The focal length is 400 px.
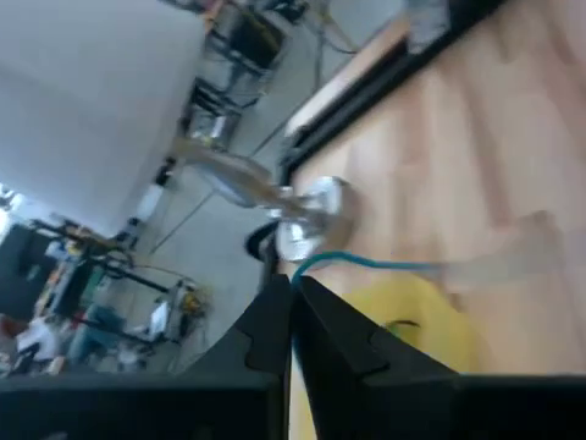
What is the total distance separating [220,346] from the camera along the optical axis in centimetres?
6.6

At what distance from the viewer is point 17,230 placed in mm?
2751

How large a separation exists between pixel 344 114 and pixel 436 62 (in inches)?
5.95

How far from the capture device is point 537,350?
273 mm

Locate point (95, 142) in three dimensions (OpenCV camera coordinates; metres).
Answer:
(-0.162, -0.064, 0.311)

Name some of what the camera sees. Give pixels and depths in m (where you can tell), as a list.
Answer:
- thin teal-green rubber band [376,264]
- yellow bin [408,320]: 0.353 m

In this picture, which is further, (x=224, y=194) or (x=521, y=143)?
(x=224, y=194)

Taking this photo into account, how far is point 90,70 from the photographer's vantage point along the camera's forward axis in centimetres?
29.8

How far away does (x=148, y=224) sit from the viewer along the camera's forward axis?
18.528ft

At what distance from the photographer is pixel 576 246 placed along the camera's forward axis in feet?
0.932

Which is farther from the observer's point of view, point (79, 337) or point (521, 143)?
point (79, 337)

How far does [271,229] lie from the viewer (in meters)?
0.633

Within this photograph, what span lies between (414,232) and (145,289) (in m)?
4.160

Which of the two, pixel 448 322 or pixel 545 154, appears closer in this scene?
pixel 448 322

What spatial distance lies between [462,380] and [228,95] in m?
4.924

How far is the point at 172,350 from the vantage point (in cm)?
310.0

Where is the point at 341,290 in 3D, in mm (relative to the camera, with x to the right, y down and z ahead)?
(54, 81, 464)

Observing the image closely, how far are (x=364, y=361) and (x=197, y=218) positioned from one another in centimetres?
431.2
